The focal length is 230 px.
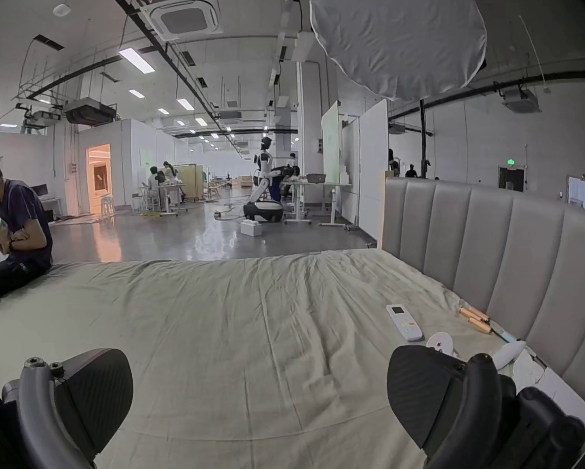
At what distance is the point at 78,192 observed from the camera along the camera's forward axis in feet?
16.479

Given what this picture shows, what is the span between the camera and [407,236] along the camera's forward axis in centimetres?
87.5

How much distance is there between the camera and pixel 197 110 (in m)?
6.586

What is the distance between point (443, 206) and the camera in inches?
26.67

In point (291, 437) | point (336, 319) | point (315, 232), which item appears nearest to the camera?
point (291, 437)

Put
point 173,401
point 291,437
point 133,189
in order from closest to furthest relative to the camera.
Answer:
1. point 291,437
2. point 173,401
3. point 133,189

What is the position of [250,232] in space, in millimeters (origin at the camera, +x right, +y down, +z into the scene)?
(-588, -35, 3200)

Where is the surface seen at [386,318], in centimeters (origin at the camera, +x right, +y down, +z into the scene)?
(24.8, 21.4, 54.5)

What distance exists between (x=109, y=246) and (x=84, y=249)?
1.570ft

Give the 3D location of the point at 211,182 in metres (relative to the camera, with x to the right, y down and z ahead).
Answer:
(-2.468, -1.622, 6.624)

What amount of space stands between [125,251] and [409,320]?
10.956ft

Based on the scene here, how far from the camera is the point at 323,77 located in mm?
5343

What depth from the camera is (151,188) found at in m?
5.318

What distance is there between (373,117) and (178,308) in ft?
10.099

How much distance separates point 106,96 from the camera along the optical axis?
178.38 inches

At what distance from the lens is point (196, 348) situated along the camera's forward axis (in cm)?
42.2

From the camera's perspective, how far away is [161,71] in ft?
15.572

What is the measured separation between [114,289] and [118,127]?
288.88 inches

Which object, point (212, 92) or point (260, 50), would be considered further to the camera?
point (212, 92)

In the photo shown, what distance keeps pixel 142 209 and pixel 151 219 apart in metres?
1.361

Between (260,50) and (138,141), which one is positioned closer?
(260,50)

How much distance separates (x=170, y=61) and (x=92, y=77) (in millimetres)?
3157

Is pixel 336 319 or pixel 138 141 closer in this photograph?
pixel 336 319
